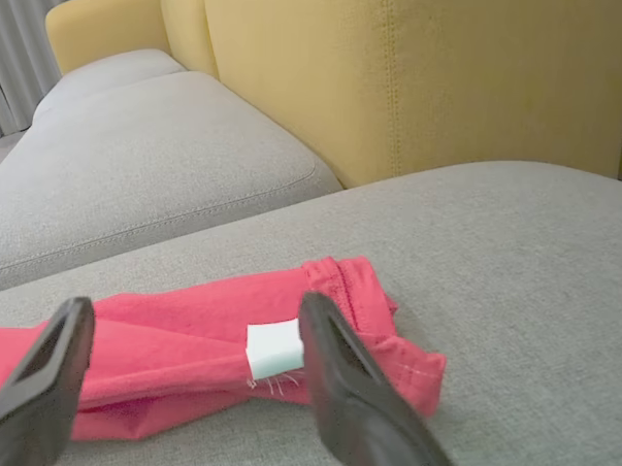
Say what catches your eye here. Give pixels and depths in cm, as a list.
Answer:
- shorts (168, 365): 22.0 cm

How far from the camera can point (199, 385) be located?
209mm

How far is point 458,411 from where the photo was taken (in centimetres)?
22.3

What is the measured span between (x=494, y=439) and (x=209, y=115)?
0.741 meters

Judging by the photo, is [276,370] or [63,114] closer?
[276,370]

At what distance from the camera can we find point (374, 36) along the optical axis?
0.567 m

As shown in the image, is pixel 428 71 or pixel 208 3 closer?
pixel 428 71

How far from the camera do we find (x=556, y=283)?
0.302 m

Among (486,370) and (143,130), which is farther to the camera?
(143,130)

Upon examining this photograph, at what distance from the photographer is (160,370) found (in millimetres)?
209

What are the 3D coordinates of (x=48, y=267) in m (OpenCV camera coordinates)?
(-0.299, 0.038, 0.539)

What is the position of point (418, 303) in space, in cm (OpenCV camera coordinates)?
(5.6, 3.9, 29.4)

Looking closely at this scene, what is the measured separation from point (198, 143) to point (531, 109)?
400 millimetres

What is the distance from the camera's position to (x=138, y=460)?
0.672 feet

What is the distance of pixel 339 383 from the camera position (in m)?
0.082

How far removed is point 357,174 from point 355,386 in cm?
59.8

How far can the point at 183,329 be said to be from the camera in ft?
0.834

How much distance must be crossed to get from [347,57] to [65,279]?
1.320ft
